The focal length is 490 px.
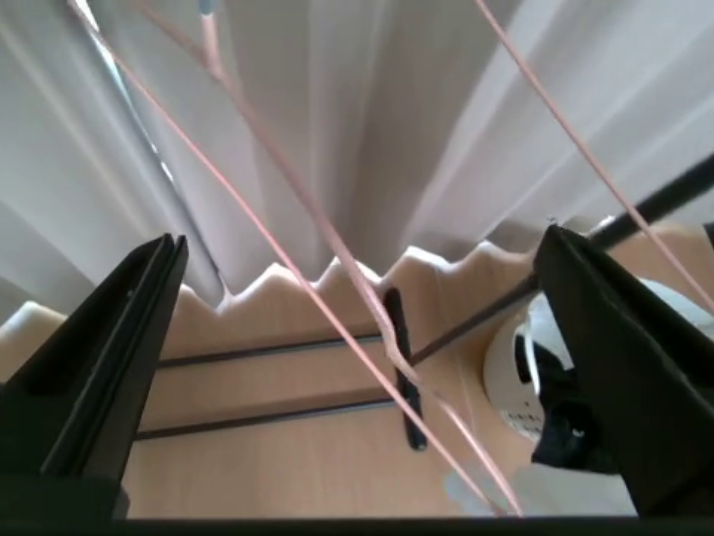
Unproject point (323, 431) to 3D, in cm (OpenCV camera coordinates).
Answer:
(-8.4, 40.0, 118.9)

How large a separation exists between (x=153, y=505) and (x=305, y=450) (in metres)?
0.368

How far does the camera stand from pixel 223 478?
112.2cm

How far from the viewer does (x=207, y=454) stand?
113.7 cm

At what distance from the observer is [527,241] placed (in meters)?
1.271

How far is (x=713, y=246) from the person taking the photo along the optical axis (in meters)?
1.420

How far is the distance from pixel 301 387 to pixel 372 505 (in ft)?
1.056

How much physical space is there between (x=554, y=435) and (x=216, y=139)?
2.387ft

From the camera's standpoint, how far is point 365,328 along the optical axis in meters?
1.252

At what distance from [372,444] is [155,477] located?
52.0 cm

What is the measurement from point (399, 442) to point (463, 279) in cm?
45.5

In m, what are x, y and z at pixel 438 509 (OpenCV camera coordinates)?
(0.188, 0.568, 1.150)

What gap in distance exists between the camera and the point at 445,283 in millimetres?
1315

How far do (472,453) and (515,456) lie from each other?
9.9cm

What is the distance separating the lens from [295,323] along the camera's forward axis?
130.2cm

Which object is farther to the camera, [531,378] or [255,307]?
[255,307]

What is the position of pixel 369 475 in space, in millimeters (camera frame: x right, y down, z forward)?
(28, 496, 1164)

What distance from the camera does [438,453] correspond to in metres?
1.203

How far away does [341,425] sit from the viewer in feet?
3.938

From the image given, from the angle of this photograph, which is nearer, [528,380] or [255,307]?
[528,380]
